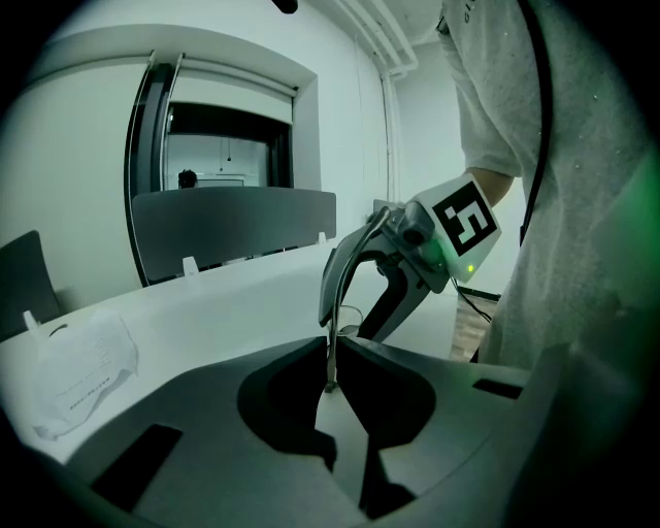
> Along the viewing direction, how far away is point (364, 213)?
roughly 50.2 in
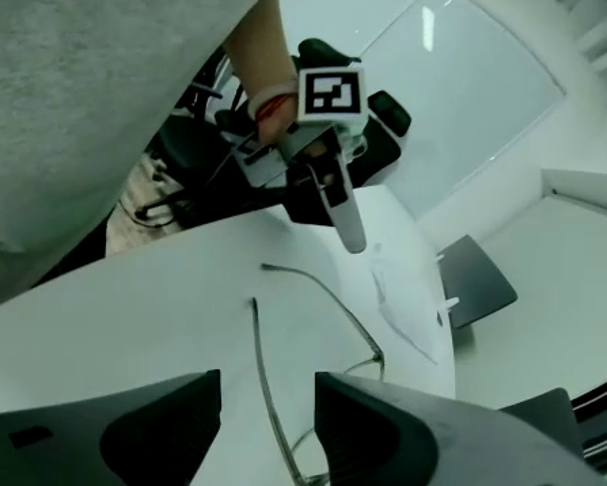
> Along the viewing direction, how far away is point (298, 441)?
roughly 4.9 in
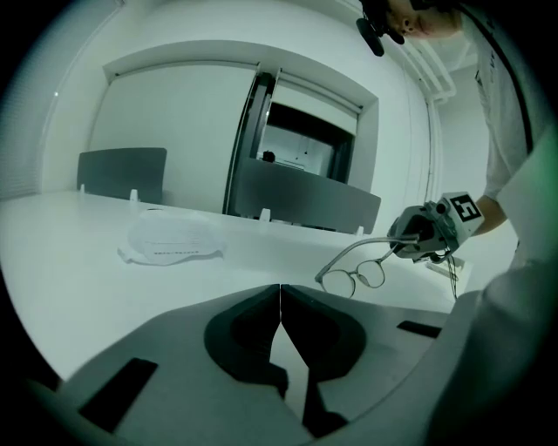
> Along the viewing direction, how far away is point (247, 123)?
roughly 28.9 in
